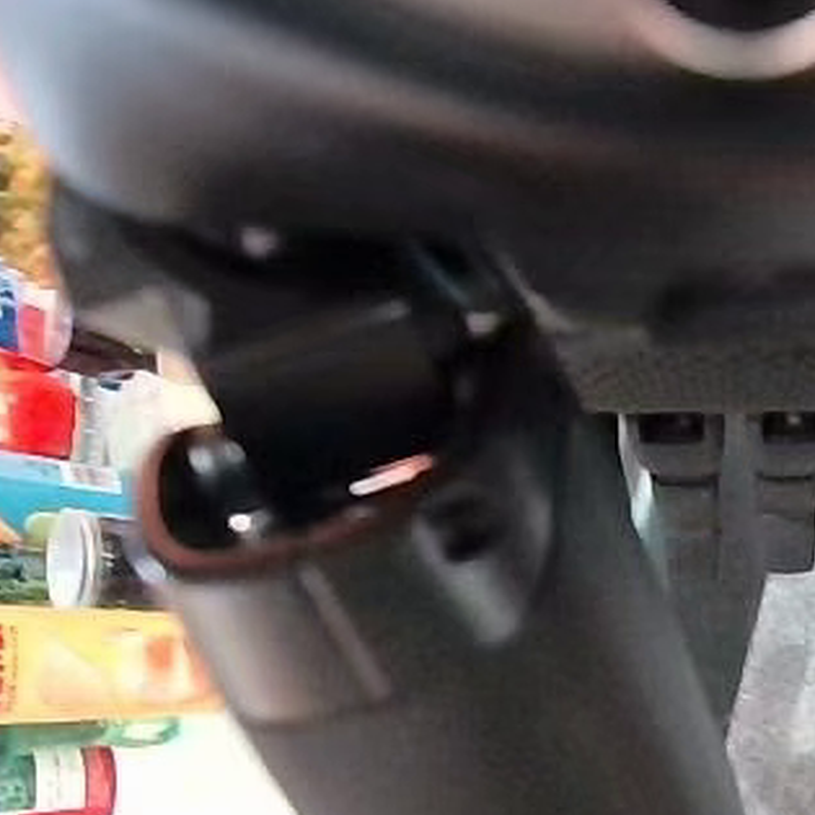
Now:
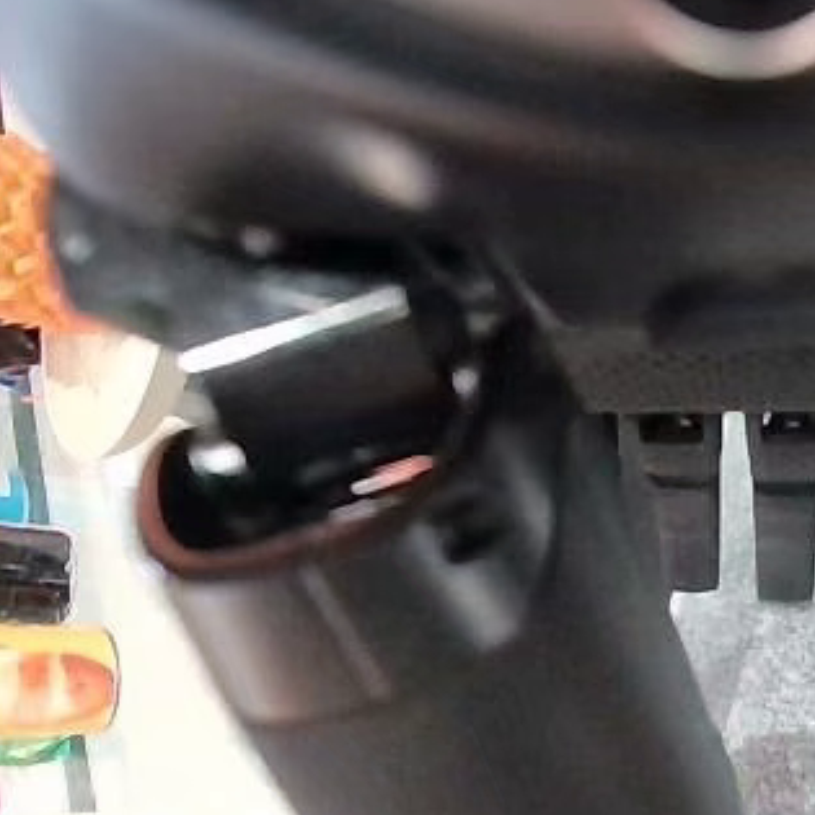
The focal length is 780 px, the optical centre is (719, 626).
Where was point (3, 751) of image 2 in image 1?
[120, 732]
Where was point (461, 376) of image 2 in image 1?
on the gripper
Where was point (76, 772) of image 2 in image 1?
hidden
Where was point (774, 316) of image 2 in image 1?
on the gripper
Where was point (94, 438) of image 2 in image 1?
hidden
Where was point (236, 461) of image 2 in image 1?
on the gripper
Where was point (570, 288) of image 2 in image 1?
on the gripper
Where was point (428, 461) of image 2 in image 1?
on the gripper
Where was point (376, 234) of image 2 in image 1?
on the gripper
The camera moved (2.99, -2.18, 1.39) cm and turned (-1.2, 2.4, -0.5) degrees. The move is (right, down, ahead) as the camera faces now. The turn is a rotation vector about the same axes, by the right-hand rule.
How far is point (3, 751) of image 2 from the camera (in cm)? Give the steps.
Same point in image 1: (120, 732)
Lens distortion: small
Without the rotation = (120, 732) rotated by (1.2, -2.4, 0.5) degrees = (67, 713)
Disparity in x = 67 - 3 = 64 px
Pixels from centre = 67 - 719 = -652 px
Depth = (focal length * move right - pixels from centre * move ahead) / disparity = (780 * 2.99 - (-652) * 1.39) / 64 = (2332.2 - (-906.28)) / 64 = 3238.48 / 64 = 50.6 cm
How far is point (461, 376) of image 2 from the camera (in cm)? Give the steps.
Same point in image 1: it moves with the camera, so can't triangulate
Depth ~ 5.8 cm
